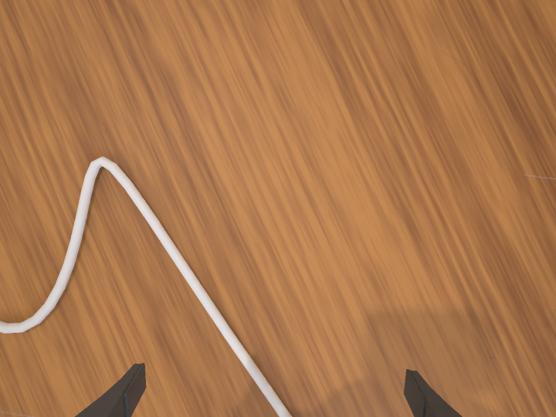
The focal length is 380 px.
[request] Work out how much the end effector should move sideways and vertically to point at the spot at pixel (263,133). (in inches) Tell me briefly.
[reply] Approximately 0.4 inches to the left and 3.3 inches up.
[request] Quick check: fingertips to the spot at pixel (376,402), along the approach axis, how far, in inches? Tell me briefly.
[reply] Looks like 3.7 inches.
[request] In order to align with the spot at pixel (376,402), should the arm translate left or right? Tell me briefly.
[reply] Should be right.
[request] How far forward until the jaws are level with the spot at pixel (263,133), in inches? Tell me briefly.
[reply] Around 5.3 inches forward.
[request] How far sideways, vertically and forward or back is the spot at pixel (293,177) from the tool tip, in inches? Tell me briefly.
[reply] Head 0.4 inches to the right, 2.2 inches up and 5.0 inches forward.
[request] Along the gripper frame's vertical axis, how far is the spot at pixel (376,402) from where the gripper points, in inches? Tell me briefly.
[reply] That's 3.3 inches down, gripper frame.
